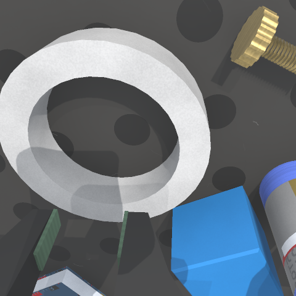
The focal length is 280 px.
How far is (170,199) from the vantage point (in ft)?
0.518

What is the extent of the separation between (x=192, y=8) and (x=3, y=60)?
98mm

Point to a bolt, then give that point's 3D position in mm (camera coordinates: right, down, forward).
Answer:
(277, 50), at (54, -41, 115)

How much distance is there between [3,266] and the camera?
78 millimetres

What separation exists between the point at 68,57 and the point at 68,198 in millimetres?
82

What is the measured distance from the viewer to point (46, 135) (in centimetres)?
16.3

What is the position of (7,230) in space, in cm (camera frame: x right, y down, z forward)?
(-10.9, 6.4, 22.4)

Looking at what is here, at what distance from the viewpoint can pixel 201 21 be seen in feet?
0.418

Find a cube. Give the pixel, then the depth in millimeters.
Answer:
(222, 248), 149 millimeters

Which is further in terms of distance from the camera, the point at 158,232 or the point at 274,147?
the point at 158,232

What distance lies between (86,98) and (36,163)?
44 millimetres

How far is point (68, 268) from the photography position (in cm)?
24.5

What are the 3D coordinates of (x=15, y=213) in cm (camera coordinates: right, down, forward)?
(-9.8, 4.8, 21.2)

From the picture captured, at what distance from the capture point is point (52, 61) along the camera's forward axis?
0.120 meters

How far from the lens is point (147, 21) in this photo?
0.130m

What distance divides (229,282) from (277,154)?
0.078 m

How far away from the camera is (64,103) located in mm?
158
